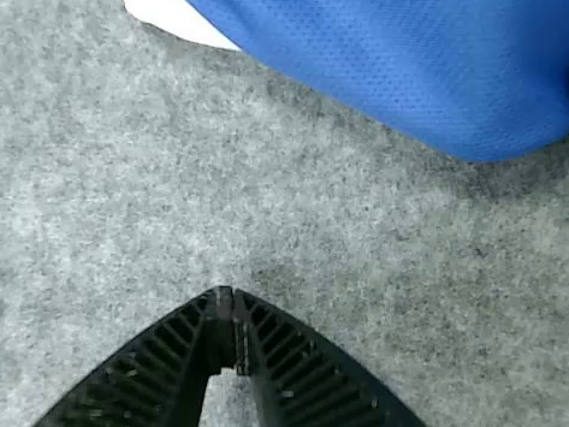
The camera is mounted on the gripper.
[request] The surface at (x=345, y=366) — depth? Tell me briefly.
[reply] 3.9 inches, roughly.
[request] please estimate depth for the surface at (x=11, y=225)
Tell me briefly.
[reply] 5.5 inches or so.
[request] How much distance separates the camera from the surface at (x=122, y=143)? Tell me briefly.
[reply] I'd say 5.4 inches.
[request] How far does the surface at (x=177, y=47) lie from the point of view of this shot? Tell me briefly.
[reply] Maybe 5.5 inches.
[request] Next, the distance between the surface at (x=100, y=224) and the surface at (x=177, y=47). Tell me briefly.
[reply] About 1.9 inches.
